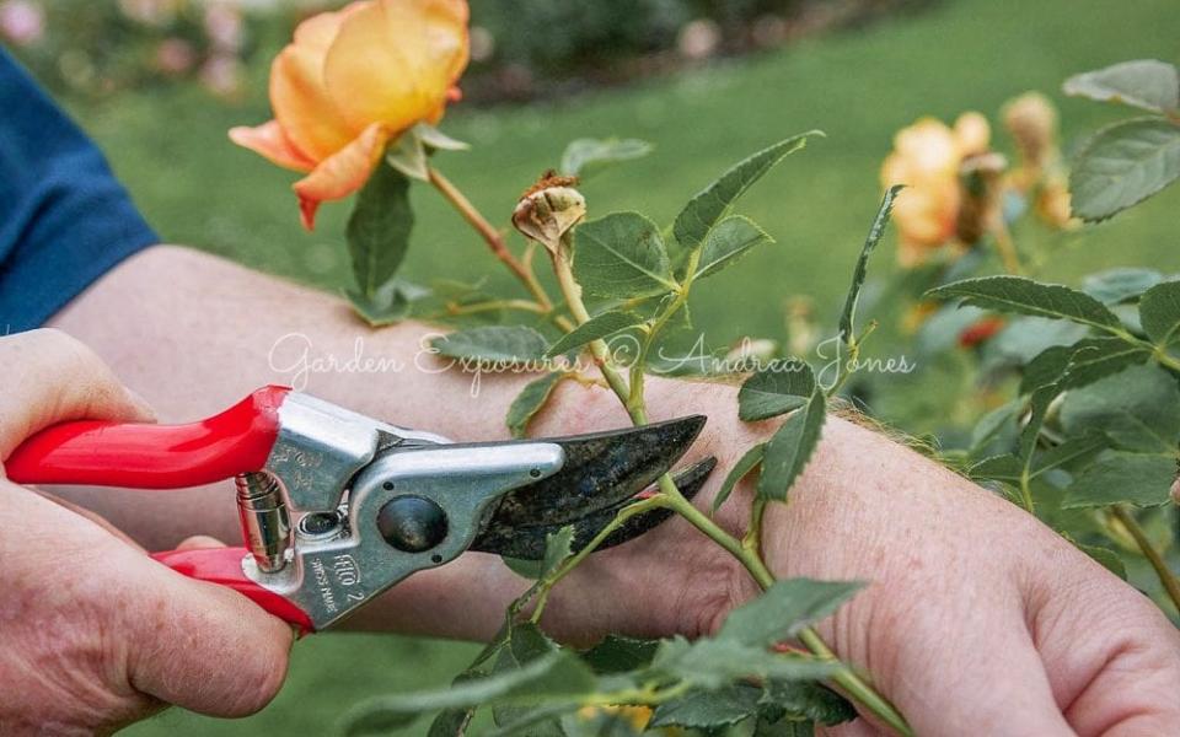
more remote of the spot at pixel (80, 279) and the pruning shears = the spot at pixel (80, 279)
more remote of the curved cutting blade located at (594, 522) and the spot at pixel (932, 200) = the spot at pixel (932, 200)
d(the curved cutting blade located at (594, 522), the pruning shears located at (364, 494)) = 6 cm
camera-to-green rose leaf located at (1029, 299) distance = 47 cm
